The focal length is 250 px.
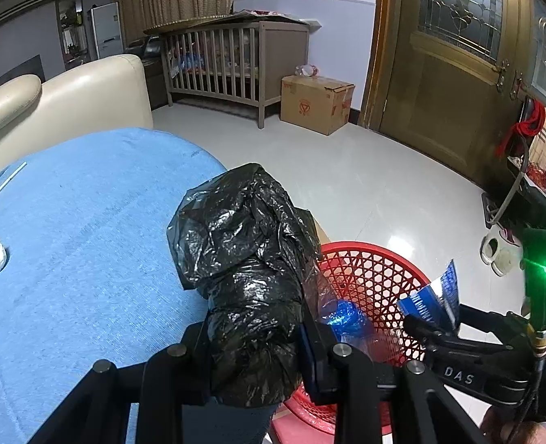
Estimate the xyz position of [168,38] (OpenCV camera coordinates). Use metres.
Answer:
(-0.920, -1.739, 1.708)

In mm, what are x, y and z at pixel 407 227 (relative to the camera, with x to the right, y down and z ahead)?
(708, 16, 1172)

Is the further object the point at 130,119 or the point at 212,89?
the point at 212,89

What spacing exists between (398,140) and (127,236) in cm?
221.2

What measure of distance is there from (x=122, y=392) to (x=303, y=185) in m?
1.336

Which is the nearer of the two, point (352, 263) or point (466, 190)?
point (352, 263)

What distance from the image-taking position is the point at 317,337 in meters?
0.083

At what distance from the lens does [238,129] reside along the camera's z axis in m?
1.829

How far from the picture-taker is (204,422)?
0.423 feet

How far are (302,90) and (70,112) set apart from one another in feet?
5.188

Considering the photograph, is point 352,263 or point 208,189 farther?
point 352,263

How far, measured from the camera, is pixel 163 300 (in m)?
0.198

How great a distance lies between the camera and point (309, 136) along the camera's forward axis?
5.861 ft

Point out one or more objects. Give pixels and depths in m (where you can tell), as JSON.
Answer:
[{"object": "wooden door", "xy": [451, 62]}, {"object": "crib", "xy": [231, 57], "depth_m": 1.567}, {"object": "blue-covered table", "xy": [85, 220], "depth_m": 0.262}, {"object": "cream sofa", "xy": [52, 98]}, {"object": "cardboard box", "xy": [317, 103], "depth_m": 1.687}, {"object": "crumpled black plastic bag", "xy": [244, 269], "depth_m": 0.098}]

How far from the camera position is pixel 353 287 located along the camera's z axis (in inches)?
13.99

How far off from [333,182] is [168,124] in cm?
151.2

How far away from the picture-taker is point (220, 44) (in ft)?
5.002

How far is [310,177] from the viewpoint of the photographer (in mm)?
1404
